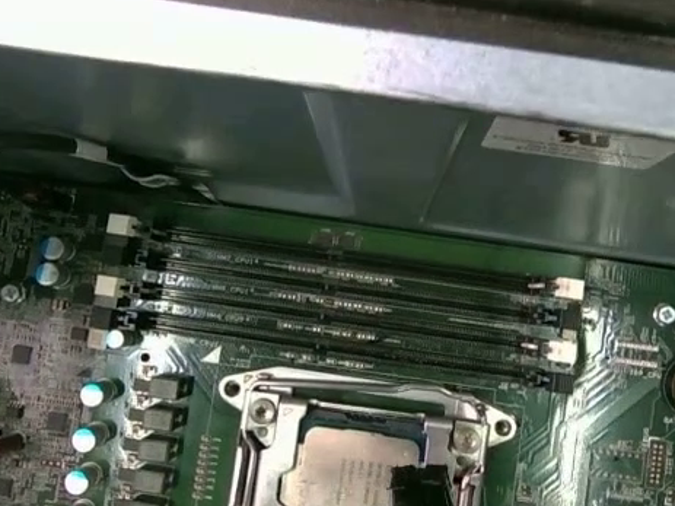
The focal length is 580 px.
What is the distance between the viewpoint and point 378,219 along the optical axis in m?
0.192

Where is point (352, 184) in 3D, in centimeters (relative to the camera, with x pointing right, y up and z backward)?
(0.4, 1.8, -15.4)

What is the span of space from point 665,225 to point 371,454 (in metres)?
0.115

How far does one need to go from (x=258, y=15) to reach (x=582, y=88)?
0.032 metres

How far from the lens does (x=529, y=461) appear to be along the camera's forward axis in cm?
19.4

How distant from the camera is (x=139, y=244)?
0.201 metres

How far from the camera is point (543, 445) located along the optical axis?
0.194m

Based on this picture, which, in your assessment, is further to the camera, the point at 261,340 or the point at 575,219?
the point at 261,340

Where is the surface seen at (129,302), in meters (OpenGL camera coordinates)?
(-0.069, -0.017, -0.199)

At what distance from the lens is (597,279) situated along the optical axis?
19.9cm

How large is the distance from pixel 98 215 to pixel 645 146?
0.184 meters

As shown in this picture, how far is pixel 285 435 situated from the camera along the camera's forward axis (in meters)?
0.195

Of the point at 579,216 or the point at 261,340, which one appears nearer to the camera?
the point at 579,216

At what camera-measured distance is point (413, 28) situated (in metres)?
0.056

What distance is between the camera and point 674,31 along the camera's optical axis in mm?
54

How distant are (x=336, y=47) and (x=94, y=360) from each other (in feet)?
0.604

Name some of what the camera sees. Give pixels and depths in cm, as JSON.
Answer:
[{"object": "grey sticker", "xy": [585, 142], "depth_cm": 9.3}]

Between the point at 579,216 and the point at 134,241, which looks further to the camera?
the point at 134,241
